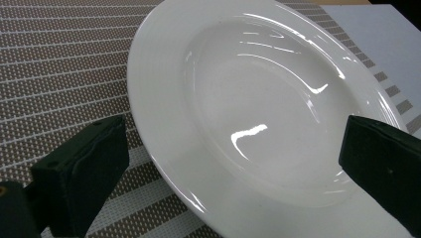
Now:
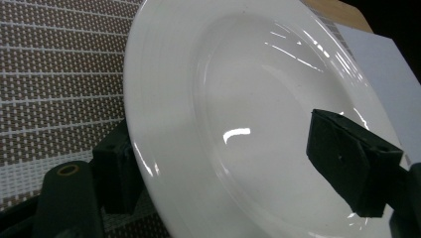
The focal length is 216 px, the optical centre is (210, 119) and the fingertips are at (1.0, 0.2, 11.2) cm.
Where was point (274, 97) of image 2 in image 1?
[264, 86]
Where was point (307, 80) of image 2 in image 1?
[293, 65]
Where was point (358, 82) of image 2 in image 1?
[346, 59]
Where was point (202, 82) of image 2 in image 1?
[192, 89]
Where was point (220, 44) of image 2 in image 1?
[203, 50]
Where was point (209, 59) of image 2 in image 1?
[194, 67]
